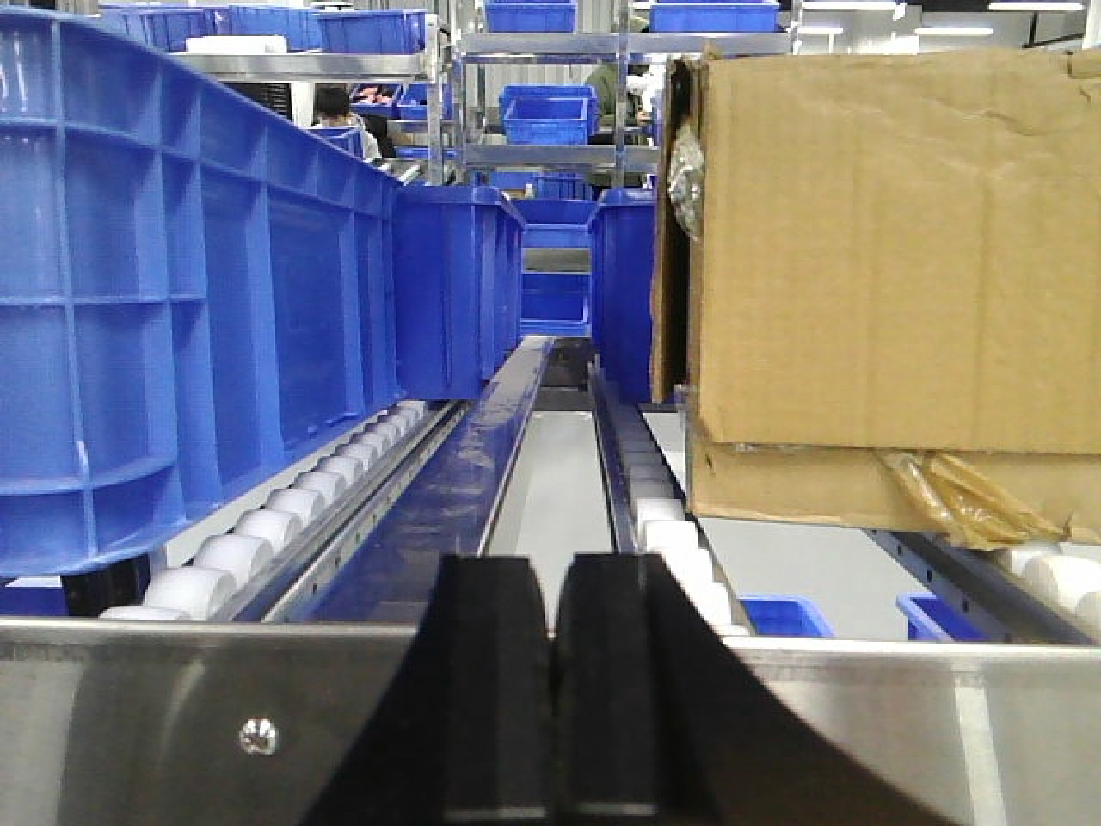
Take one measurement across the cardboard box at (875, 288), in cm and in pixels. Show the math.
True size ≈ 19.1 cm
Edge pixels: (875, 57), (875, 529)
Size in the image = 529 - 57 = 472 px
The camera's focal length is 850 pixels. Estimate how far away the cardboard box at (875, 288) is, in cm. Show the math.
Depth = focal length × true size / size in the image = 850 × 19.1 / 472 = 34.4 cm
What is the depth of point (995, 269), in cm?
33.5
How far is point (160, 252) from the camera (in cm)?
28.3
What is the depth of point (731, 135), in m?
0.338
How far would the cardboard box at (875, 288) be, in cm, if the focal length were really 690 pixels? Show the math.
Depth = focal length × true size / size in the image = 690 × 19.1 / 472 = 27.9 cm
